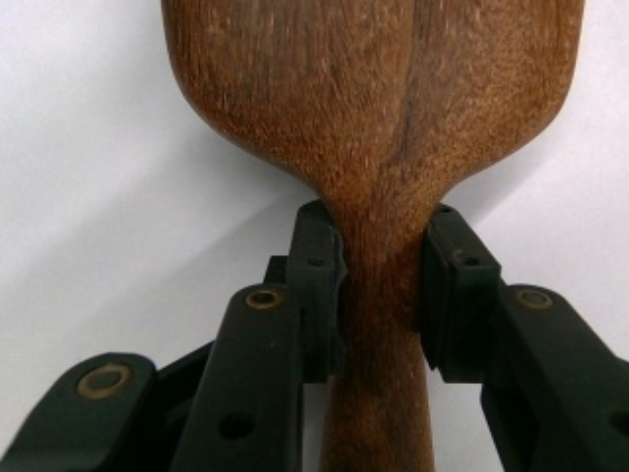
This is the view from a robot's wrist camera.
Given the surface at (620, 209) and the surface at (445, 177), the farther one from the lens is the surface at (620, 209).
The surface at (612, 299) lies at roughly 11.8cm from the camera.
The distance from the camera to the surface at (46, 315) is 10.9cm.
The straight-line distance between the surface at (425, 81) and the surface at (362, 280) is 3.5cm.
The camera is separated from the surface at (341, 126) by 6.9cm.
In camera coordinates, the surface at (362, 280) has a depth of 7.6cm.
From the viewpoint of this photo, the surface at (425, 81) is 6.8cm away.
